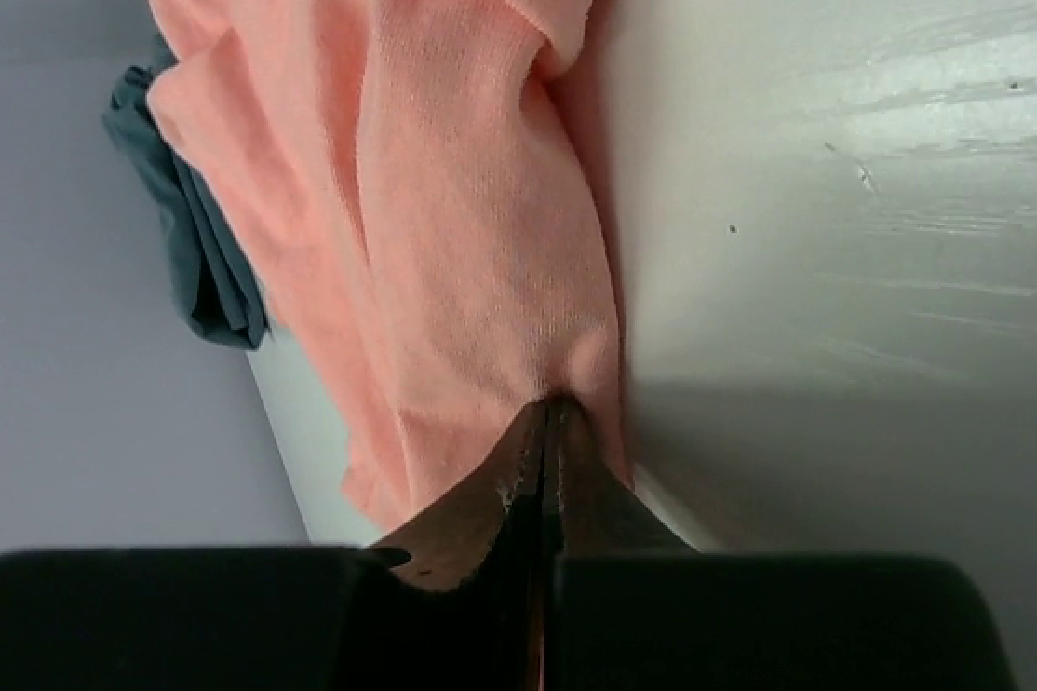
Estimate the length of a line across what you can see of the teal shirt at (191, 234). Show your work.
Real span ≈ 18.9 cm
Opposite edges: (130, 68), (234, 347)
Span in pixels = sqrt((234 - 130)^2 + (347 - 68)^2) = 298 px
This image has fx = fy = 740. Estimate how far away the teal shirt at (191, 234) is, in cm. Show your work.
Distance = focal length * real span / span in pixels = 740 * 18.9 / 298 = 46.9 cm
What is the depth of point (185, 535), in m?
0.75
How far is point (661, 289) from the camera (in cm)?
11.8
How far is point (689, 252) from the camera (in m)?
0.11
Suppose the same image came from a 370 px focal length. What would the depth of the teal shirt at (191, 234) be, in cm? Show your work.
Distance = focal length * real span / span in pixels = 370 * 18.9 / 298 = 23.5 cm
